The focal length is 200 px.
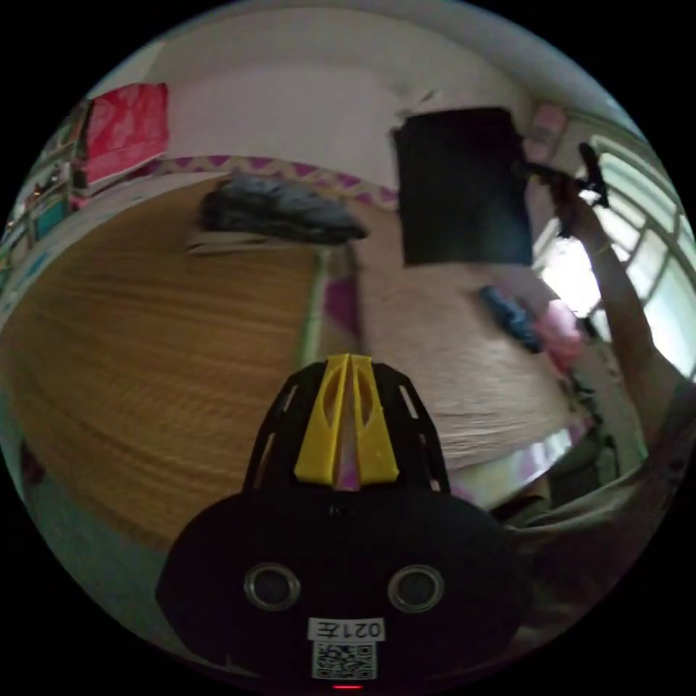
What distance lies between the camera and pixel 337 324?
281 millimetres

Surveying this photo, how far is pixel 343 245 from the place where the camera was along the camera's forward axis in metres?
0.441

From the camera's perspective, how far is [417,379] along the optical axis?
0.914 ft

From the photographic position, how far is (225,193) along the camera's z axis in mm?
300

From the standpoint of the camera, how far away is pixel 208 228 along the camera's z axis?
0.997ft

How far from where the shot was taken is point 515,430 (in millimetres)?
282

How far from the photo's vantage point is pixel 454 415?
257mm

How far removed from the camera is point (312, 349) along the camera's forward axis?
23.7 centimetres
